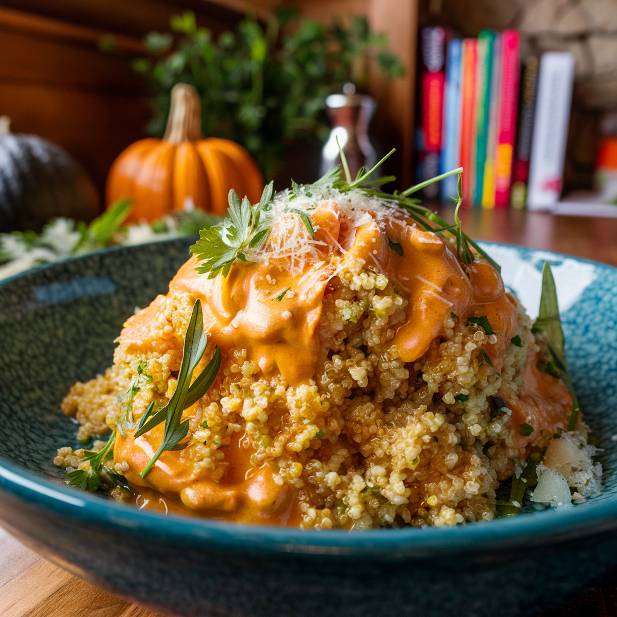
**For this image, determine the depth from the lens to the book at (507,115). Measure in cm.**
About 119.1 cm from the camera.

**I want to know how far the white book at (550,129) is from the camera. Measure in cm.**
Maybe 119.5 cm.

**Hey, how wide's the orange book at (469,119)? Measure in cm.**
Roughly 1.8 cm.

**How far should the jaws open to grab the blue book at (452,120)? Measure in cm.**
My estimate is 2.3 cm.

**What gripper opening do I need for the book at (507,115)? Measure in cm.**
Looks like 2.1 cm.

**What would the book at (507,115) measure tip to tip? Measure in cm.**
Estimated 23.4 cm.

